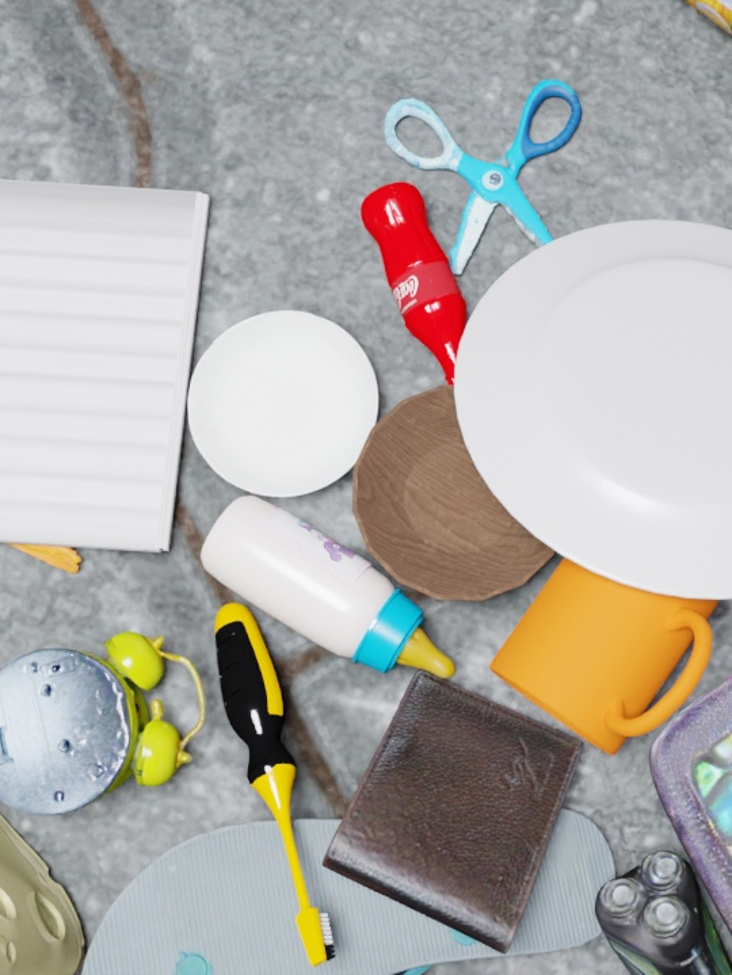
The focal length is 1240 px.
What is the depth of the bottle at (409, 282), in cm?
69.1
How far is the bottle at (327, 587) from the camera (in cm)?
65.4
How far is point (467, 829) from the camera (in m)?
0.61
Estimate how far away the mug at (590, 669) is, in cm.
62.1
